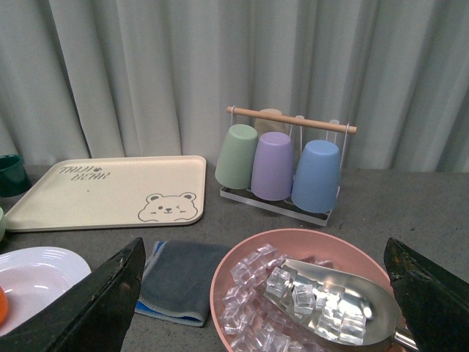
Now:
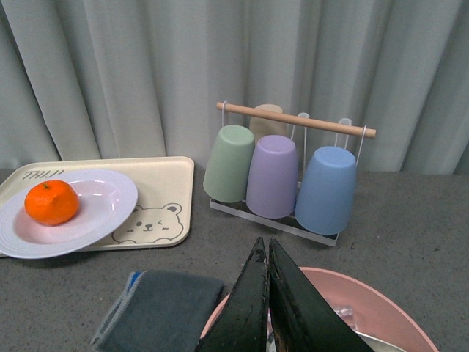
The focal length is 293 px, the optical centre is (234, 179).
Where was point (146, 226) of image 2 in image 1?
[167, 210]
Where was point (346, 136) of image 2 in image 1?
[335, 134]
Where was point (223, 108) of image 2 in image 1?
[232, 111]
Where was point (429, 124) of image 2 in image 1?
[411, 127]
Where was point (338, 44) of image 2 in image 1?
[330, 58]
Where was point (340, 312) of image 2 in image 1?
[323, 262]
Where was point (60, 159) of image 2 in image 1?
[90, 157]
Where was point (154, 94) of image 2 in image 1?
[173, 100]
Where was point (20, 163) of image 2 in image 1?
[56, 160]
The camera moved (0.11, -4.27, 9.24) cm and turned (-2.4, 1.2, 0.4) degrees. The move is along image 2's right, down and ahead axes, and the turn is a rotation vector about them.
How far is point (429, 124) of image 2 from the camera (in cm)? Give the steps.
Match in image 1: (411, 127)
Lens distortion: small
Corrected for the turn = (411, 127) rotated by (2.4, -1.2, -0.4) degrees = (404, 114)
Disparity in x = 404 - 429 = -25 px
Pixels from centre = 404 - 234 = 170 px
Depth = (focal length · move right - pixels from centre · move ahead) / disparity = (293 · 0.11 - 170 · 9.24) / (-25) = (32.23 - 1570.8) / (-25) = -1538.57 / (-25) = 61.5 cm
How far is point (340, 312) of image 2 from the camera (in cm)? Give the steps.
Match in image 1: (323, 262)
Lens distortion: small
Corrected for the turn = (323, 262) rotated by (2.4, -1.2, -0.4) degrees = (316, 248)
Disparity in y = 248 - 312 = -64 px
Pixels from centre = 248 - 179 = 69 px
Depth = (focal length · move down - pixels from centre · move ahead) / disparity = (293 · (-4.27) - 69 · 9.24) / (-64) = (-1251.11 - 637.56) / (-64) = -1888.67 / (-64) = 29.5 cm
